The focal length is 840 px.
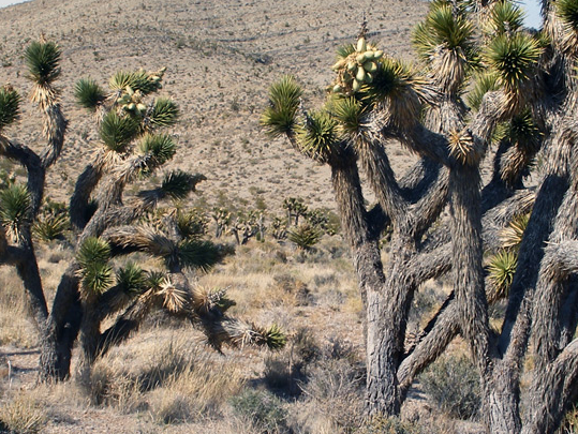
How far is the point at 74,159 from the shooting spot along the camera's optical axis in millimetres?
43318

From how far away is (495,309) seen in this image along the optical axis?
1479 cm

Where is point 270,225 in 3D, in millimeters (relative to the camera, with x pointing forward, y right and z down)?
(31625, -698, 341)

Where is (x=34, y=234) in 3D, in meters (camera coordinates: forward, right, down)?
(13.27, -4.07, 0.27)

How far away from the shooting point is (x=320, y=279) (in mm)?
20257

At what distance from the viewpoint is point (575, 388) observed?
6390 mm

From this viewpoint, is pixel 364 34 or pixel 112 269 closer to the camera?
pixel 364 34

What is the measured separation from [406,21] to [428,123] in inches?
2242

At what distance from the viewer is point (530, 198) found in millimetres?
8245

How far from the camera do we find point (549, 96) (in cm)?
739

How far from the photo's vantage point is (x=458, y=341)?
43.5 feet

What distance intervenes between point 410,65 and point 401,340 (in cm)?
306

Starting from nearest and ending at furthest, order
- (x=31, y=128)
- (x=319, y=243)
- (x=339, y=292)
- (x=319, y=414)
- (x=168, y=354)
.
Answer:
1. (x=319, y=414)
2. (x=168, y=354)
3. (x=339, y=292)
4. (x=319, y=243)
5. (x=31, y=128)

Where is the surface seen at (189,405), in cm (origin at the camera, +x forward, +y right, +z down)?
(983, -119, 226)

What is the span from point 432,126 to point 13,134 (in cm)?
3888

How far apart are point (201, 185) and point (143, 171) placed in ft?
95.9

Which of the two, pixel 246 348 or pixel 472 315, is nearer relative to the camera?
pixel 472 315

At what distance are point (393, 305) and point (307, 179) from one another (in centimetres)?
3402

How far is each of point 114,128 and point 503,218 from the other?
5.07 meters

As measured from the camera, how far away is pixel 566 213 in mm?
6830

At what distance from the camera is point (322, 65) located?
54621 millimetres

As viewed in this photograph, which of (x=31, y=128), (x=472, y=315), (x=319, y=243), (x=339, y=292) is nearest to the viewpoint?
(x=472, y=315)

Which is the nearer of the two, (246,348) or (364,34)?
(364,34)
